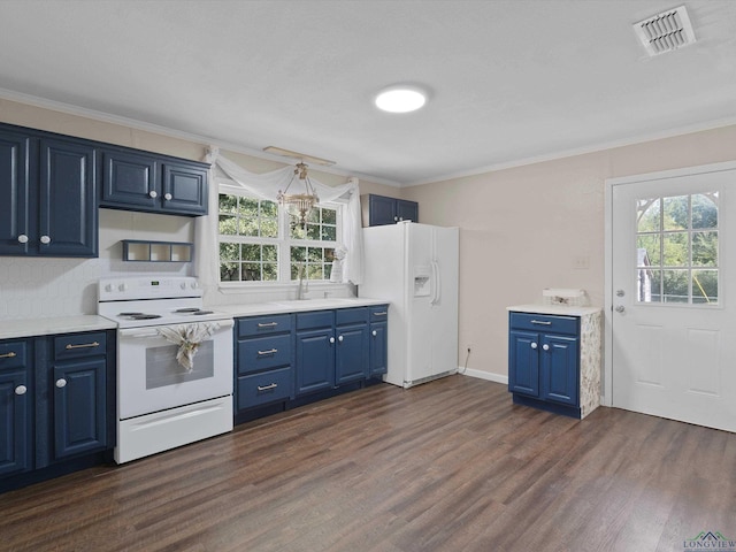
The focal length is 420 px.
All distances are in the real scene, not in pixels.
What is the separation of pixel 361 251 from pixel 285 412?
1974 millimetres

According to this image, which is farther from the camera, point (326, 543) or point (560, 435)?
point (560, 435)

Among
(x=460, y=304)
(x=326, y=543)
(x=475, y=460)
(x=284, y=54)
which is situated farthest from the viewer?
(x=460, y=304)

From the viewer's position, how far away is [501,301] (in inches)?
181

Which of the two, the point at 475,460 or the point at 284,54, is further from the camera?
the point at 475,460

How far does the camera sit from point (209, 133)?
361 cm

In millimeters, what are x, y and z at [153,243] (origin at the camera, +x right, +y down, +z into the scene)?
(-1692, -259, 3340)

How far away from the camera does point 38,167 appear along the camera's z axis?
8.65 ft

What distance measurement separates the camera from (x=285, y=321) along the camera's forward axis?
11.8 feet

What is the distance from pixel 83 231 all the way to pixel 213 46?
1554 mm

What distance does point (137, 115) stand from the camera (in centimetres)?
318

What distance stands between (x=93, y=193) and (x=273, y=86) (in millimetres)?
1423

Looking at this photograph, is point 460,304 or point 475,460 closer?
point 475,460

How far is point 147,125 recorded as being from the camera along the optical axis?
336 centimetres

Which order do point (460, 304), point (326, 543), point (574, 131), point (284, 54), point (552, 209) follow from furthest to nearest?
1. point (460, 304)
2. point (552, 209)
3. point (574, 131)
4. point (284, 54)
5. point (326, 543)

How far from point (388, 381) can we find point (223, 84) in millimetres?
3218

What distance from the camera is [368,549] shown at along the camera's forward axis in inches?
74.0

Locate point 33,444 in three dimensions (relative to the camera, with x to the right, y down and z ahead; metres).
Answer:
(-1.88, 0.95, 2.38)

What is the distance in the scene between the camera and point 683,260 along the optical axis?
11.2ft

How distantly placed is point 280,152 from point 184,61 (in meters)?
1.65

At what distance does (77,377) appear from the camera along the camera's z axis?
2.52 meters

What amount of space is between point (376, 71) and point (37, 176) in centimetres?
219

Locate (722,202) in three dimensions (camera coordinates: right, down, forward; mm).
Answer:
(2717, -559, 3242)
